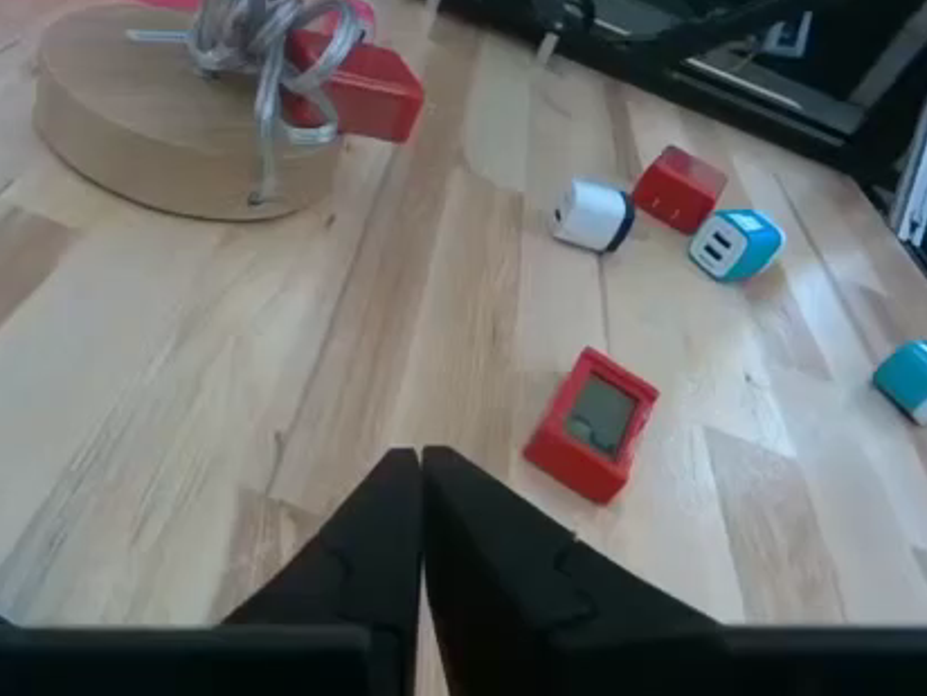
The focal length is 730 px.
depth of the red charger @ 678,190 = 18 inches
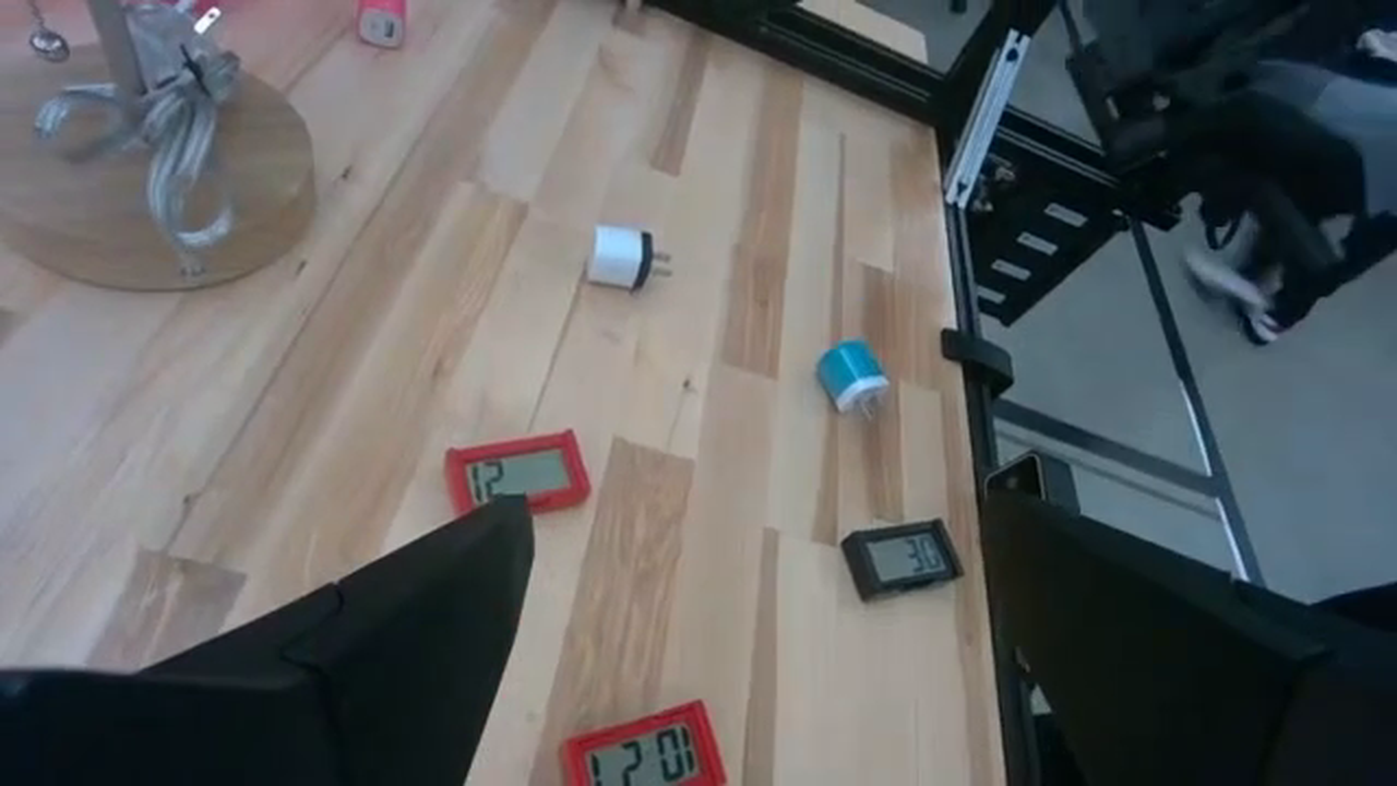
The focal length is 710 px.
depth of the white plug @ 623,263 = 17 inches
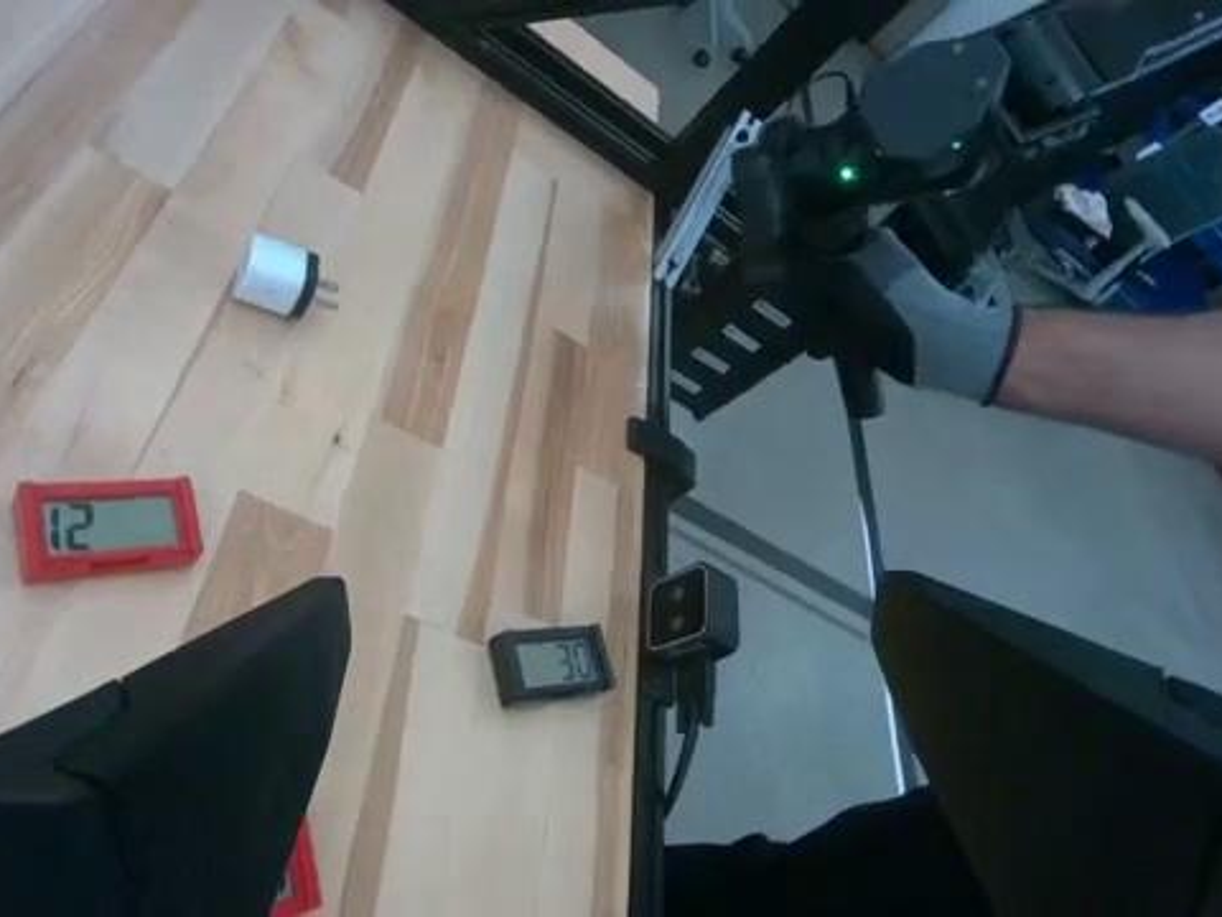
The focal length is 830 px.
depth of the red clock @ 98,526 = 13 inches
